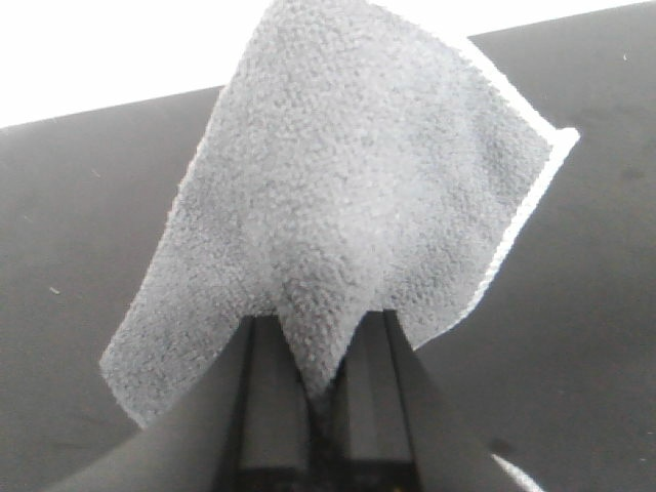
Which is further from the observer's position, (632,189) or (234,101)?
(632,189)

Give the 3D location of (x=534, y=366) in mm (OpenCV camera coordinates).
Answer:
(174, 114, 406)

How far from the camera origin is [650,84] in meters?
0.656

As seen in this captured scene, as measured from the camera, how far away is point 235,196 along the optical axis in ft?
0.407

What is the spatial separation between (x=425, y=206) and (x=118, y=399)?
10.2cm

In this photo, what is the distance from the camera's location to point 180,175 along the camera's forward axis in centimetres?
58.2

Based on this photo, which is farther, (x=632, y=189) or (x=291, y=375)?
(x=632, y=189)

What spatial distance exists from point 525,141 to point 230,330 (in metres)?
0.093

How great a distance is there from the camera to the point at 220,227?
0.422 ft

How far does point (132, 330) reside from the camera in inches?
5.49

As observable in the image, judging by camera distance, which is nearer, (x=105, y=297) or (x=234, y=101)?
(x=234, y=101)

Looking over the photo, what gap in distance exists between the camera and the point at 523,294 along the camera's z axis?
1.462 ft

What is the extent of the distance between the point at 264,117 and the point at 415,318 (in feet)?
0.216

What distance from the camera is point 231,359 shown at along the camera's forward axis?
0.094 meters

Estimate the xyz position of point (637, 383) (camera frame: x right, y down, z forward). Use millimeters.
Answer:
(248, 124, 393)

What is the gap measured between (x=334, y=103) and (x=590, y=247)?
44.7cm

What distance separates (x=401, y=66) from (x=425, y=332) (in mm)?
70

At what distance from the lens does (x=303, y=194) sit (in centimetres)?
11.2

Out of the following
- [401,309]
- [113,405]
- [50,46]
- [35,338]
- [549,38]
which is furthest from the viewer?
[549,38]

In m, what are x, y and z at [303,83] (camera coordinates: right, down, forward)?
(-0.003, -0.031, 0.113)

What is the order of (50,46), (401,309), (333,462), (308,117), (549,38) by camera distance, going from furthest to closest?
(549,38), (50,46), (401,309), (308,117), (333,462)

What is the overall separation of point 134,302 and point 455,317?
0.294ft

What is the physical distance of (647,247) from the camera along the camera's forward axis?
47.5cm
